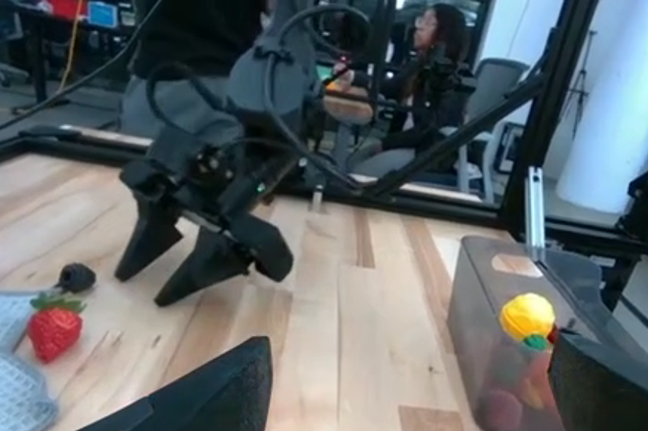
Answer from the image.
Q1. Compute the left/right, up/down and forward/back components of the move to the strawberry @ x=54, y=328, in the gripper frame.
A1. left: 22.4 cm, down: 9.3 cm, forward: 19.8 cm

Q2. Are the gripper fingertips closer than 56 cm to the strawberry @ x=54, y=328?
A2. yes

